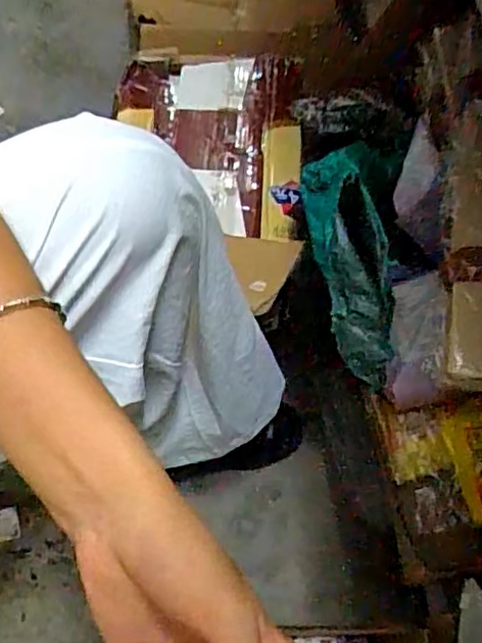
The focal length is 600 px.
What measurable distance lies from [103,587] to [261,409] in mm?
365

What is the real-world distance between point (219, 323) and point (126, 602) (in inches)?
10.14

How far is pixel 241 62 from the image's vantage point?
0.785 meters

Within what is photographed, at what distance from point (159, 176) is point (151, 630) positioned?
9.18 inches

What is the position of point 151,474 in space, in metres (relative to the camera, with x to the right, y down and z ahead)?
(-0.037, 0.064, 0.245)

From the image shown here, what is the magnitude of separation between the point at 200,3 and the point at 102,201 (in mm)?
777

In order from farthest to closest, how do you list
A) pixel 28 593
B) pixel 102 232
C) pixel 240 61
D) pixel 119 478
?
pixel 240 61 > pixel 28 593 > pixel 102 232 > pixel 119 478

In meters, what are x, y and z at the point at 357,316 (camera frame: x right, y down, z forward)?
(0.113, -0.004, 0.581)

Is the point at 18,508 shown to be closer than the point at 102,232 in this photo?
No

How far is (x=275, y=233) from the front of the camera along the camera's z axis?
0.637m

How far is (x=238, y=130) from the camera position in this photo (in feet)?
2.383

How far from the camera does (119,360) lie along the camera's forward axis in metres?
0.372

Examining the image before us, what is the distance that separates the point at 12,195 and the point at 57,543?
53.6 centimetres

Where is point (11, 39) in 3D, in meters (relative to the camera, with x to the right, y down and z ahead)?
(-0.438, -0.536, 1.197)

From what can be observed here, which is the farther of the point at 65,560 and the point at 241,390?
the point at 65,560

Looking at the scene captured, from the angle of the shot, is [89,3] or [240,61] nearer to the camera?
[240,61]

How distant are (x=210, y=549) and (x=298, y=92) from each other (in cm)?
63.4

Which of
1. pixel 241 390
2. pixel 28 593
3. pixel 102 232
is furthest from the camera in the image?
pixel 28 593

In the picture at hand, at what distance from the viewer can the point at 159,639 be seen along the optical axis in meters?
0.244

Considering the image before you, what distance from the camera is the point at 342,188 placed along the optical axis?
1.867 feet

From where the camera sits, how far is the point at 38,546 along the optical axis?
2.357 ft

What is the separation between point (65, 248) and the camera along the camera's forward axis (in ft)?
1.074

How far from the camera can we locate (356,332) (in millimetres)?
588
